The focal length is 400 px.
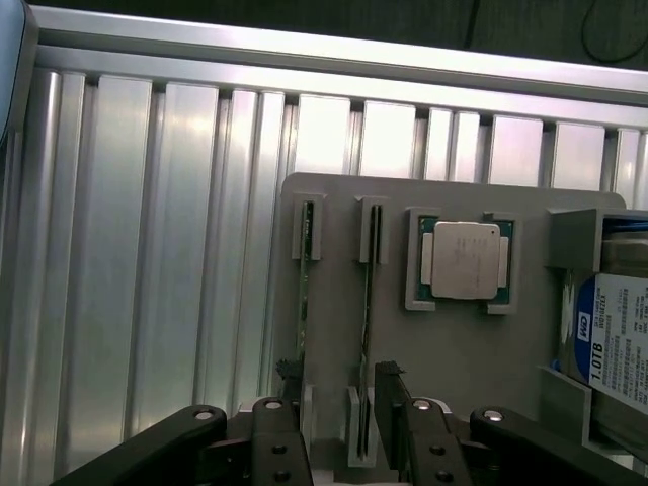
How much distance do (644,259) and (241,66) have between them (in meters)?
0.233

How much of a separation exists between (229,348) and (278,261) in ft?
0.200

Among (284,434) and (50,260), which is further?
(50,260)

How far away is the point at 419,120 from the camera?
24.6cm

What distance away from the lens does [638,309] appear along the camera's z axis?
17.9 cm

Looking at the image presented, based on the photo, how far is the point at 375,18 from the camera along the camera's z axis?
108.7 cm

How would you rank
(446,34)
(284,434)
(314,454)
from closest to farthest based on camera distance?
(284,434)
(314,454)
(446,34)

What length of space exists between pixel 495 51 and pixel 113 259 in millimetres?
1195

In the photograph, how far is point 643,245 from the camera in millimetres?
178

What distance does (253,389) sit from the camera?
0.241 metres

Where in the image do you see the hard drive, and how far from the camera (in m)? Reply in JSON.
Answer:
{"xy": [619, 334], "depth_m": 0.189}

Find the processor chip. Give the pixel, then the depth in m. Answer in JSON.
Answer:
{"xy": [467, 262], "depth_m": 0.222}

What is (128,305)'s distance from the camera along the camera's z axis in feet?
0.780

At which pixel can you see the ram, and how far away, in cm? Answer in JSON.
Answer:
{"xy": [367, 305], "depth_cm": 22.2}

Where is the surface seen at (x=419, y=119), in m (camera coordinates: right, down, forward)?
(0.060, -0.079, 0.246)

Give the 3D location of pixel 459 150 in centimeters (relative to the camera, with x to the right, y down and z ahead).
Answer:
(8.3, -6.0, 24.4)

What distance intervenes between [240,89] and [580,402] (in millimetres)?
256

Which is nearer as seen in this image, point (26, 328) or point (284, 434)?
point (284, 434)

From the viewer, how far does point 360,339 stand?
23.4cm

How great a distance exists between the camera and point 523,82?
244 mm
